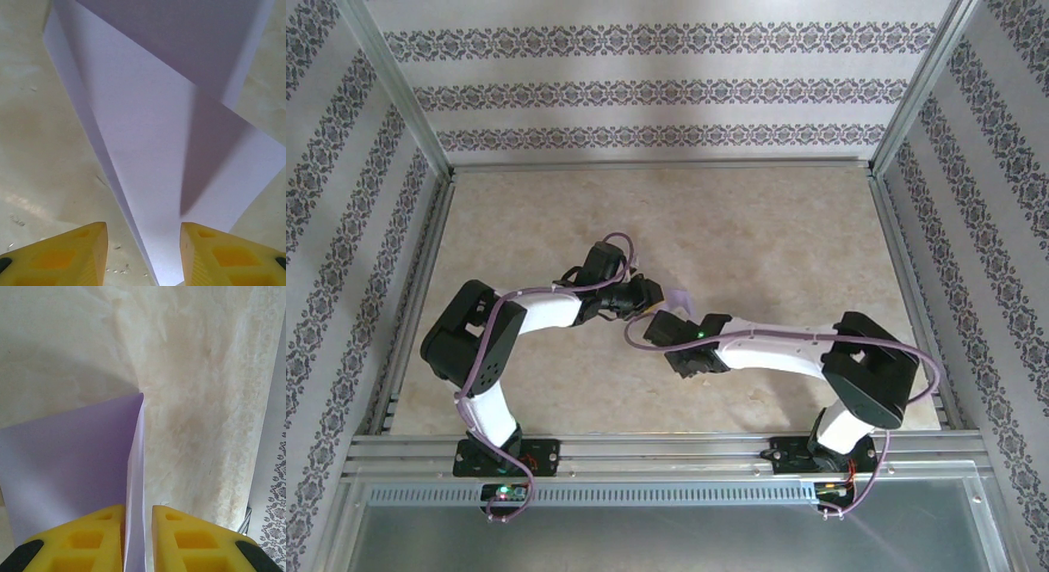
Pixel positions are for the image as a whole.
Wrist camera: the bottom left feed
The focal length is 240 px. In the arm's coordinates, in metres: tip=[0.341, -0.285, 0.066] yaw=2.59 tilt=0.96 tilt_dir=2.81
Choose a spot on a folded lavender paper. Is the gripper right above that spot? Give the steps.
Folded lavender paper: pixel (63, 465)
Spot straight below the gripper: (63, 481)
Error right in the image ≈ 0.001 m
Error up in the image ≈ 0.009 m
Image right, in the arm's axes = (cos(yaw), sin(yaw)) = (cos(2.59), sin(2.59)) = (-0.852, 0.524)
Image up, in the arm's axes = (-sin(yaw), cos(yaw)) = (-0.524, -0.852)
Move = error right × image right + error up × image up = 0.001 × (-0.852, 0.524) + 0.009 × (-0.524, -0.852) = (-0.006, -0.007) m
Target = tip + move = (0.341, -0.285) + (-0.006, -0.007) = (0.335, -0.292) m
Distance to move = √((-0.006)² + (-0.007)²) = 0.009 m
Lined up (within 0.02 m)? 0.009 < 0.02, so yes
